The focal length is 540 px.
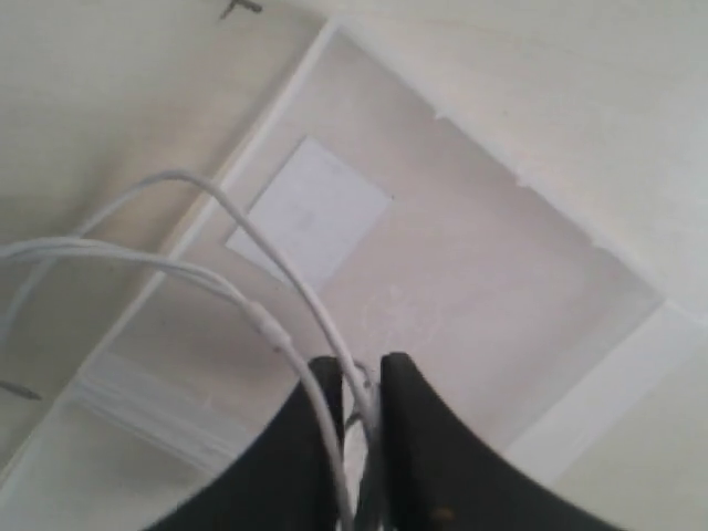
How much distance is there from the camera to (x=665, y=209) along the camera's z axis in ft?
0.439

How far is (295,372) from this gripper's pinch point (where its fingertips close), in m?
0.023

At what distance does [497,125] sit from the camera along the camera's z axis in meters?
0.123

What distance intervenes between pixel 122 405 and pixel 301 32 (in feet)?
0.325

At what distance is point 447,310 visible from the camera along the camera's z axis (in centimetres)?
13.8

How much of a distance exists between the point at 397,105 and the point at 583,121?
43mm

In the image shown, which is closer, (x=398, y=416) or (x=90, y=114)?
(x=398, y=416)

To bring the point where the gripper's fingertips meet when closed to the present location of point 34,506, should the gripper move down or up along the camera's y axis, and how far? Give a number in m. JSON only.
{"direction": "down", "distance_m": 0.035}

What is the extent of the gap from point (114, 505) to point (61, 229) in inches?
3.07

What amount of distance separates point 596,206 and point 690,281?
0.035m

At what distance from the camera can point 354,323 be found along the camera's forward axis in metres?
0.136

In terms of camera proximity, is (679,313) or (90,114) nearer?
(90,114)

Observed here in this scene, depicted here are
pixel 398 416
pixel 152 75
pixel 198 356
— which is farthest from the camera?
pixel 198 356

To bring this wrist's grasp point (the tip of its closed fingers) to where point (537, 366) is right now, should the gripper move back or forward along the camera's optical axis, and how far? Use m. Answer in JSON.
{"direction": "forward", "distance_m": 0.026}

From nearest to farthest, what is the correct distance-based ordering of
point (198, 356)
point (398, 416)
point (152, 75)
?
point (398, 416) → point (152, 75) → point (198, 356)

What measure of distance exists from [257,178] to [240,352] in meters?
0.044

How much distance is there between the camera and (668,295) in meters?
0.142

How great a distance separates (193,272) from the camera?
127 mm

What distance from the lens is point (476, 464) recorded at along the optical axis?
0.247ft

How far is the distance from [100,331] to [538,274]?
0.351 ft

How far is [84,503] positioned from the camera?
146 millimetres

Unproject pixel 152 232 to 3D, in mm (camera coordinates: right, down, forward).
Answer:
(-45, -3, 123)

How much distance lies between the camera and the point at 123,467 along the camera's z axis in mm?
144

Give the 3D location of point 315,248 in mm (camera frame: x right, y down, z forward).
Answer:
(-9, 1, 128)

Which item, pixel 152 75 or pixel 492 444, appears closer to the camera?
pixel 152 75

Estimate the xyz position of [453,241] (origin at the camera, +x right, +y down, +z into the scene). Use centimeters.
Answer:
(2.4, -0.1, 13.1)

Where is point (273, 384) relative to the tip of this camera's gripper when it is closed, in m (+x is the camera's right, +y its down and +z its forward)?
(-0.022, 0.002, 0.019)
